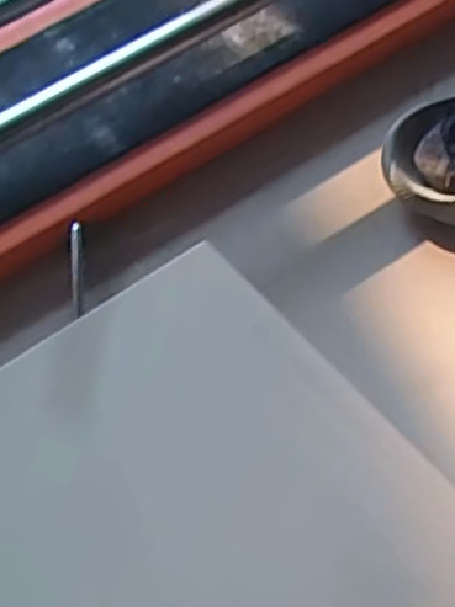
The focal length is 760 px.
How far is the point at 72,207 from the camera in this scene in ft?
1.694

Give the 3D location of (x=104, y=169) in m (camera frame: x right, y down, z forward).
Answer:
(-0.084, -0.092, 0.525)

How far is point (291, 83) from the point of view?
0.546 metres

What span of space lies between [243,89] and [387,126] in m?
0.108

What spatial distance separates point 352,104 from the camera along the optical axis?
570 millimetres

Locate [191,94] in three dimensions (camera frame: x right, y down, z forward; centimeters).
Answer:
(-2.5, -14.7, 53.8)

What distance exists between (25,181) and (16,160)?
14 millimetres

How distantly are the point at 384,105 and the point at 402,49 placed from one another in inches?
1.61

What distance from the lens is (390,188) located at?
1.752 ft

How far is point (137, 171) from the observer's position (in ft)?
1.740

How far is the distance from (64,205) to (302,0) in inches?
8.74

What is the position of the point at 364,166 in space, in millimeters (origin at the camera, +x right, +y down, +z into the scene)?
(99, -99, 549)

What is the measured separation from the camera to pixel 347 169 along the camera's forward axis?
21.60 inches

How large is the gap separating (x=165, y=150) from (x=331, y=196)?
0.400 ft

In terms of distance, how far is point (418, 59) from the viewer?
1.880 feet

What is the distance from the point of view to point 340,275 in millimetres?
525

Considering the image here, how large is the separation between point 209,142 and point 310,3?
0.402ft

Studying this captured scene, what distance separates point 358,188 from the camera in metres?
0.551
